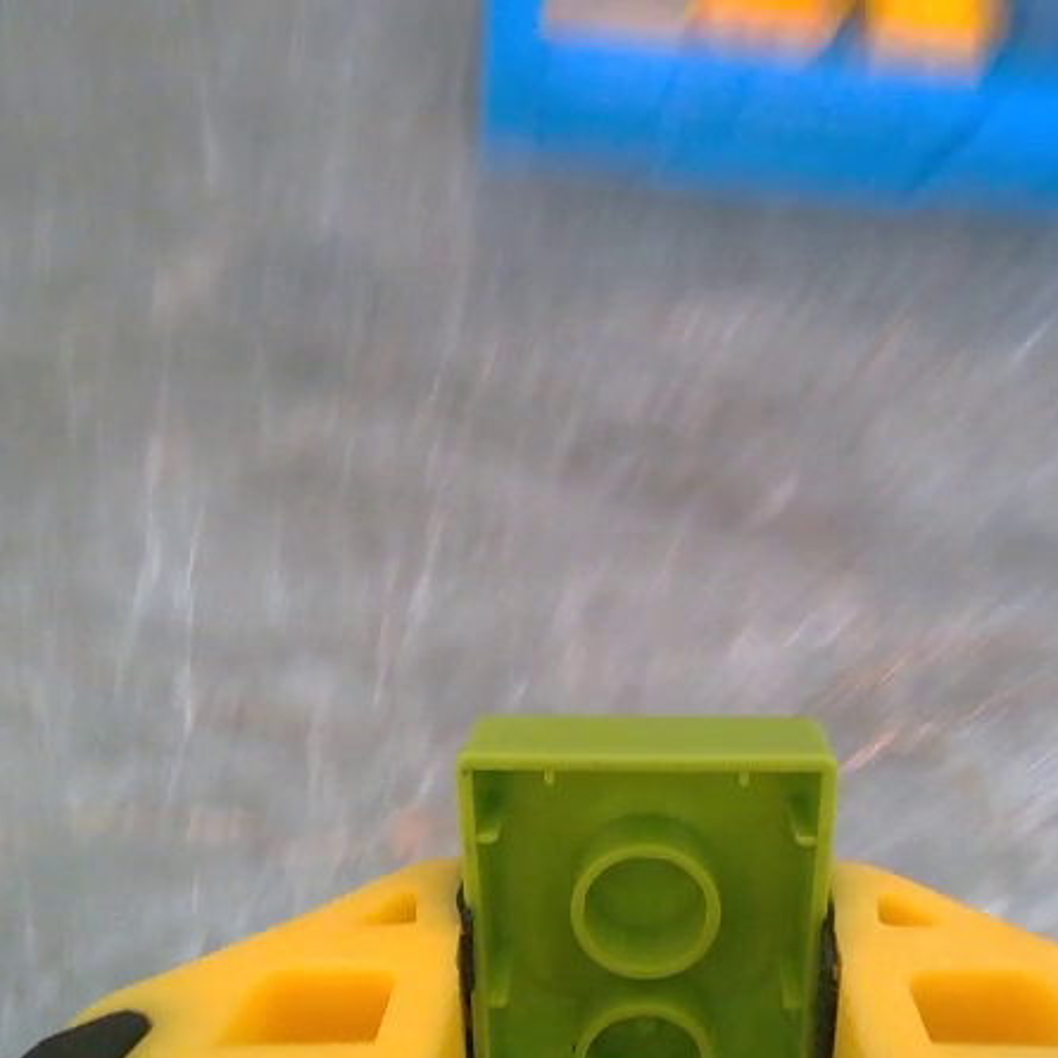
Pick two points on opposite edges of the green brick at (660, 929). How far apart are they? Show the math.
Actual size ≈ 2.9 cm
Edges: (474, 929), (821, 929)
Size in pixels = 821 − 474 = 347 px
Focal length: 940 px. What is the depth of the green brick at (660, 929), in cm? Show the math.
Depth = focal length × actual size / size in pixels = 940 × 2.9 / 347 = 7.9 cm
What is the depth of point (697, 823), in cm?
8.0
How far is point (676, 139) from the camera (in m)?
0.210
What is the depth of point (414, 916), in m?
0.081
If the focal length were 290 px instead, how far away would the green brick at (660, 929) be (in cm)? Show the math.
Depth = focal length × actual size / size in pixels = 290 × 2.9 / 347 = 2.4 cm
